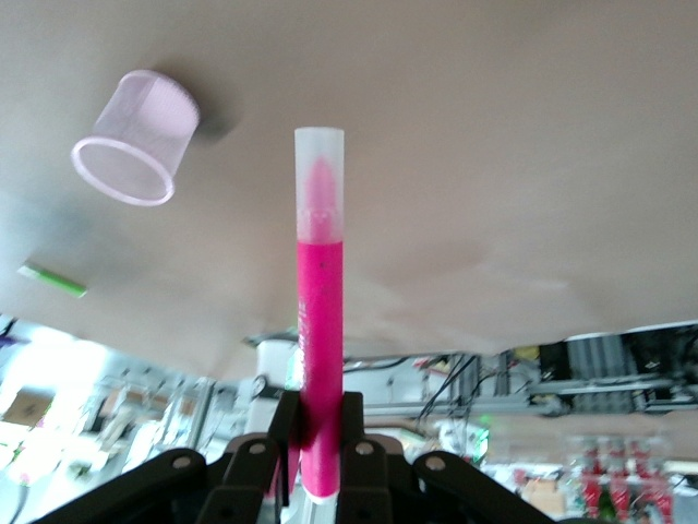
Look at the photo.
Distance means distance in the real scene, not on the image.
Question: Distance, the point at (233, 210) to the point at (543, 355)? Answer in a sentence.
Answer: They're about 139 cm apart.

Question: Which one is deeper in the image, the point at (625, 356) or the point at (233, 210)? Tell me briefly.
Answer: The point at (625, 356), I'd say.

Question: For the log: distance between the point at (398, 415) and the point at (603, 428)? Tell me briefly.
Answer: approx 76 cm

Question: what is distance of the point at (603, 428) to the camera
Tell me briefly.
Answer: Roughly 151 cm.

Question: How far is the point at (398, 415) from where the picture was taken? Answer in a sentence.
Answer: It's 176 cm away.

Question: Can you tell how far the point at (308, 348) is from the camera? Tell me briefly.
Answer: Estimated at 14 cm.

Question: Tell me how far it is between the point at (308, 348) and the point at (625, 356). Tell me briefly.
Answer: Somewhere around 157 cm.

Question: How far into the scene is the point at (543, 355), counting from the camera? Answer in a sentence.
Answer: That's 158 cm.

